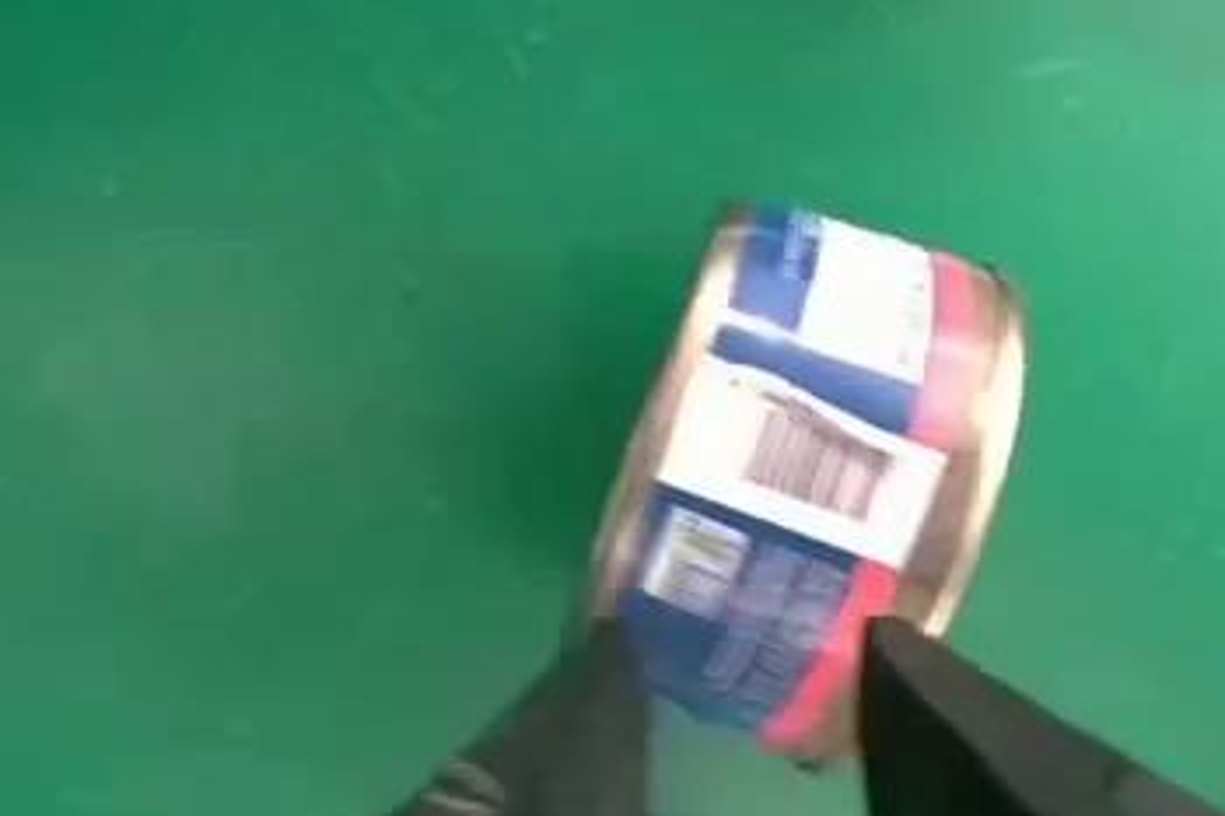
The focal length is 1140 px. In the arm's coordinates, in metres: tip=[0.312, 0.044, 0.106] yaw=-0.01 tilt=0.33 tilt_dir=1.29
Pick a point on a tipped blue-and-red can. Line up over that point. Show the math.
Tipped blue-and-red can: pixel (810, 474)
Spot straight below the gripper: (757, 654)
Offset right in the picture ≈ 0.006 m
Offset up in the picture ≈ 0.019 m
Picture right, in the arm's axes = (cos(yaw), sin(yaw)) = (cos(-0.01), sin(-0.01)) = (1.000, -0.010)
Picture up, in the arm's axes = (-sin(yaw), cos(yaw)) = (0.010, 1.000)
Move = offset right * picture right + offset up * picture up = 0.006 * (1.000, -0.010) + 0.019 * (0.010, 1.000) = (0.006, 0.019) m
New position = tip + move = (0.312, 0.044) + (0.006, 0.019) = (0.318, 0.063) m
Distance to move = sqrt(0.006^2 + 0.019^2) = 0.01992 m
Already lined up (within 0.02 m)? 0.01992 < 0.02, so yes
